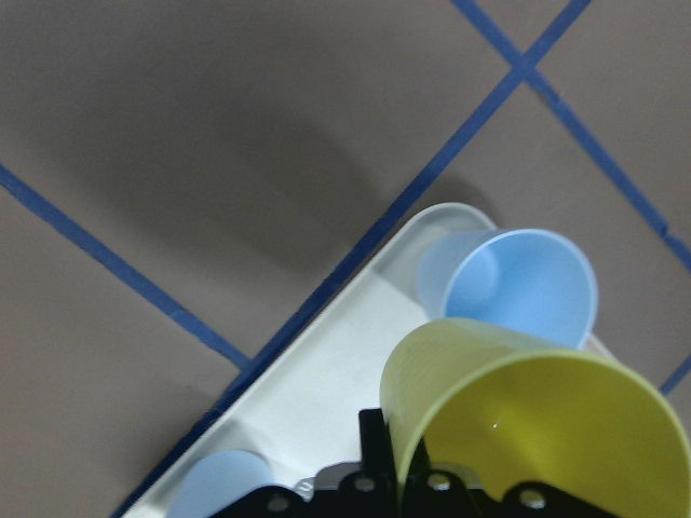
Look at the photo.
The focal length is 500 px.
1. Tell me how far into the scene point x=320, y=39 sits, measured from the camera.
around 10.9 in
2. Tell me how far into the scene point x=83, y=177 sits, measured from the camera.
around 10.7 in
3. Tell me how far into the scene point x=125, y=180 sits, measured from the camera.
around 10.8 in
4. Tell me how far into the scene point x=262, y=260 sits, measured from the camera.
around 11.6 in
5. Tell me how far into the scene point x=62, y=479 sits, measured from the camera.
around 11.7 in
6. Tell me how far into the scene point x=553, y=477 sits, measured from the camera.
around 6.8 in
